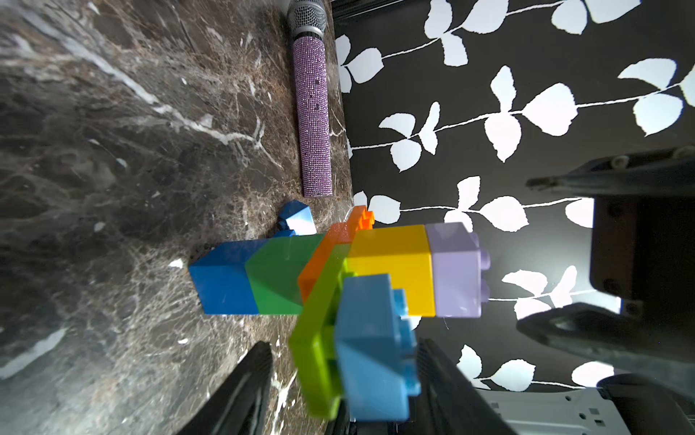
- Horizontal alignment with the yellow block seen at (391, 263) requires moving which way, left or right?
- right
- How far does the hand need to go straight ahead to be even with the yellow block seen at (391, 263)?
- 2.6 centimeters
